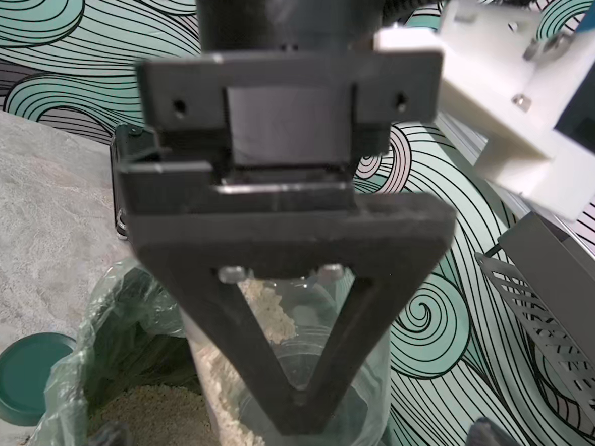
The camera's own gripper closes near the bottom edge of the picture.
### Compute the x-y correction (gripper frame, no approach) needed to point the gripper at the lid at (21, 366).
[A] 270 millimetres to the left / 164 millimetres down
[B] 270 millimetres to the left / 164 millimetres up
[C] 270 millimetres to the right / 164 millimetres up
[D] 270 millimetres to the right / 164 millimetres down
A

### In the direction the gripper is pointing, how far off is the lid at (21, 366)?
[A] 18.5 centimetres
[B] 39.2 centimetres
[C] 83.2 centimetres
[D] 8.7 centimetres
A

